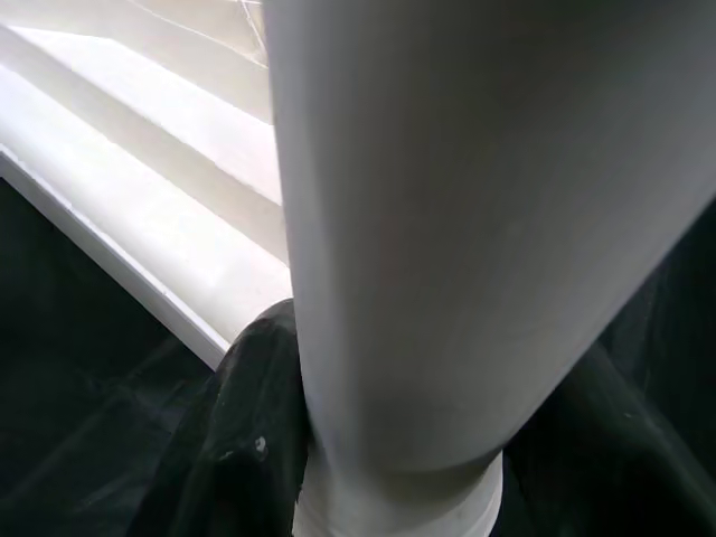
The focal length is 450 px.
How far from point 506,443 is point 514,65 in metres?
0.05

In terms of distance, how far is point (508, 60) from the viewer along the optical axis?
4.0 cm

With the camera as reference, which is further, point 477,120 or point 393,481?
point 393,481

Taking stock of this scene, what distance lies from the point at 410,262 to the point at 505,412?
2.4cm

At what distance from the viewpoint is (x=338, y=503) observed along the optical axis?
72mm

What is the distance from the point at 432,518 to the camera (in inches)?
2.79

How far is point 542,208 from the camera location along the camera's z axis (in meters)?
0.05

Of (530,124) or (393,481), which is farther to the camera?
(393,481)

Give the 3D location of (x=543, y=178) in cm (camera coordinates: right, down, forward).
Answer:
(1.9, -0.8, 4.6)

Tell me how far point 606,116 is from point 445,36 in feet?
0.06

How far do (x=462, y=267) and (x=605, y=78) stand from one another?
0.93 inches

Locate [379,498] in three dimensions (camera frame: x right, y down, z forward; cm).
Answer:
(0.3, 3.5, 6.7)

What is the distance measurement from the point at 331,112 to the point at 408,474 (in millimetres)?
49

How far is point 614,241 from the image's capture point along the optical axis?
53 millimetres

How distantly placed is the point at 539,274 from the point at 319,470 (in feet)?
0.15

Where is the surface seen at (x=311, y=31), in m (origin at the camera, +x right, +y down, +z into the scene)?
(-0.005, -0.023, 0.046)

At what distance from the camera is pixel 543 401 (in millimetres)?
61

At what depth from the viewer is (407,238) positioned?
0.173 ft

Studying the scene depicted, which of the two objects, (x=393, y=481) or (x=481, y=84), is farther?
(x=393, y=481)

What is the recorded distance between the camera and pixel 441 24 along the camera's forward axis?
1.54 inches

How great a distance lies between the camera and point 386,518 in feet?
0.23
